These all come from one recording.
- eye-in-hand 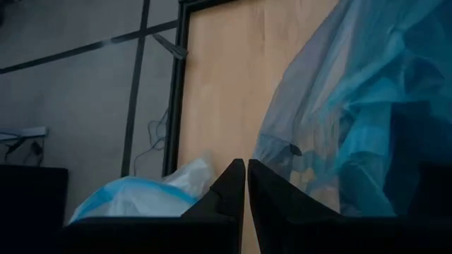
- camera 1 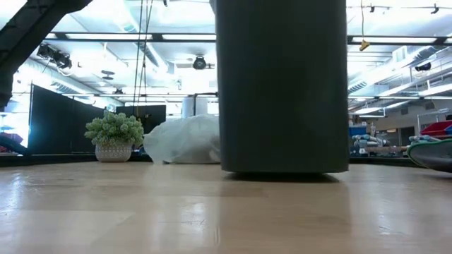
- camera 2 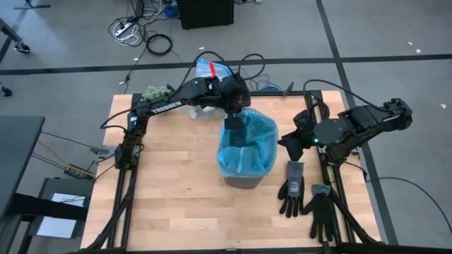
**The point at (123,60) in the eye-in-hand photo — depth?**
1.80 m

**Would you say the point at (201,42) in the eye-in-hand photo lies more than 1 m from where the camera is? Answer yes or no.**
no

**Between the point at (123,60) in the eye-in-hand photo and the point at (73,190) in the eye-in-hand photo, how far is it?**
1.06 m

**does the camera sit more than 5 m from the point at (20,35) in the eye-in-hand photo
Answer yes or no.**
no

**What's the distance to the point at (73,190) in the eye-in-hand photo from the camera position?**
1.68 m

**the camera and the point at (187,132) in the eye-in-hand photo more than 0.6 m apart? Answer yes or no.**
no

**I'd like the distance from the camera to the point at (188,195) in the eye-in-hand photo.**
0.28 m

